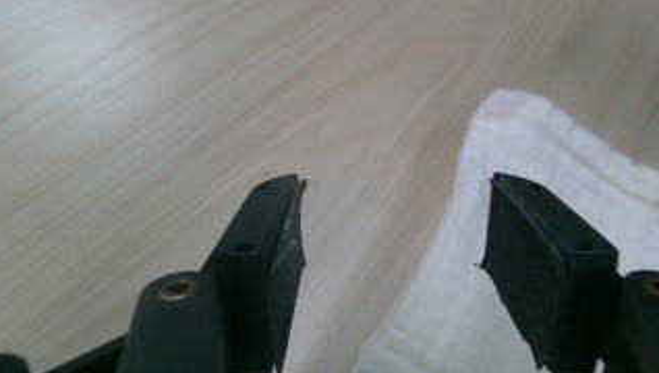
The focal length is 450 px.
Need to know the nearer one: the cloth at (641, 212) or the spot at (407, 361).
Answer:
The spot at (407, 361)
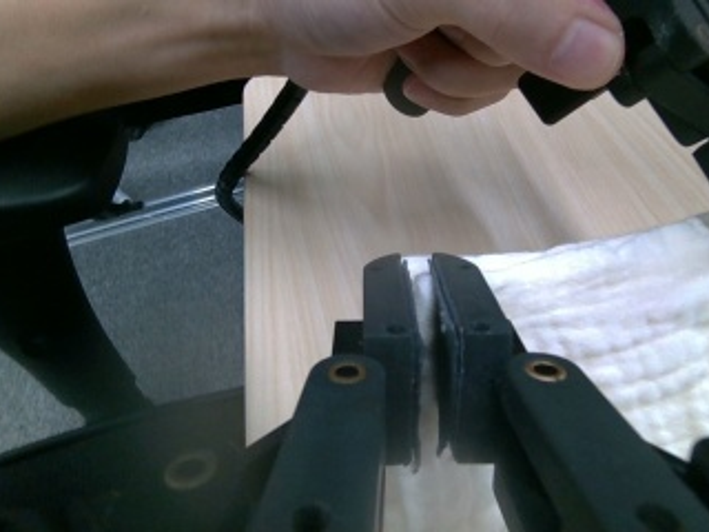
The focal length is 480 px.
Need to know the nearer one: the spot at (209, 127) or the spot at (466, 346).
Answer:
The spot at (466, 346)
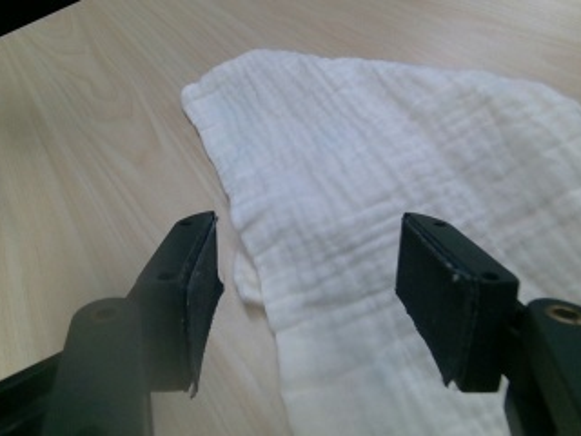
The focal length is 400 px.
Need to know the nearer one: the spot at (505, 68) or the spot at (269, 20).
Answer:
The spot at (505, 68)
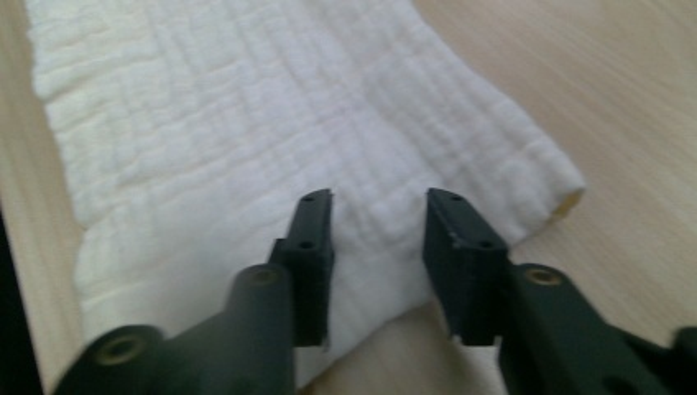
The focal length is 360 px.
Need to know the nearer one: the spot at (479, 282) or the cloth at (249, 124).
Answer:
The spot at (479, 282)
